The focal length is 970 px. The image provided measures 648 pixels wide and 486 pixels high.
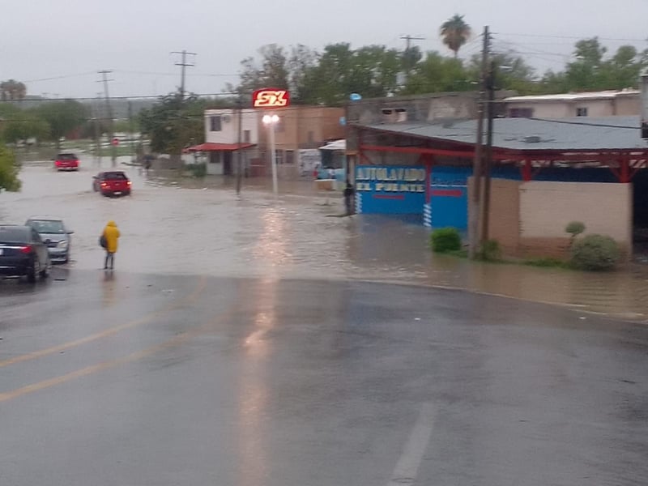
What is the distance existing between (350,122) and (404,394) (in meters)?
39.9

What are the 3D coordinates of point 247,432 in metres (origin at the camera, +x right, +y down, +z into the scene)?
(-0.72, 1.77, 9.04)

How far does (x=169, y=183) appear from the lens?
3039 inches

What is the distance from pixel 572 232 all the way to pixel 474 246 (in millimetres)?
3282

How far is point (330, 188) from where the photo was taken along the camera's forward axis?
65938mm

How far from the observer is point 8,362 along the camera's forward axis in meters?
13.0

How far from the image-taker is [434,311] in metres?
20.0

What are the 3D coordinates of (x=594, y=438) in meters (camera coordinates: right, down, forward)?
(2.49, 1.80, 8.91)

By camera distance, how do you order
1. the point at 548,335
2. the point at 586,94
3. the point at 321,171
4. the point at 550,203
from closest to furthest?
the point at 548,335
the point at 550,203
the point at 586,94
the point at 321,171

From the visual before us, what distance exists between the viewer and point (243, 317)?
726 inches

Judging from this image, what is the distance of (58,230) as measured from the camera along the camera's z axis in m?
32.6

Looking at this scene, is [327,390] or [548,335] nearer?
[327,390]

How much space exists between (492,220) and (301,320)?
16.6 meters

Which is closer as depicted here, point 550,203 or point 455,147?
point 550,203

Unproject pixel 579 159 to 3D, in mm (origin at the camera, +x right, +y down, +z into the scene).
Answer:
(8297, -2722, 31391)

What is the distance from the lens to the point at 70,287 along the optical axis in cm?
2456

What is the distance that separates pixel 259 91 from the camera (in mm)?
76938

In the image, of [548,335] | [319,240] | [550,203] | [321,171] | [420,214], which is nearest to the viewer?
[548,335]

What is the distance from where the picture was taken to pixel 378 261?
32.2 metres

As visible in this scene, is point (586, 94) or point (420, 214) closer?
point (420, 214)

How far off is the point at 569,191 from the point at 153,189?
141 feet

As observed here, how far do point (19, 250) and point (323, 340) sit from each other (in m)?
12.3

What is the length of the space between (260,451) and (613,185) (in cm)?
2384
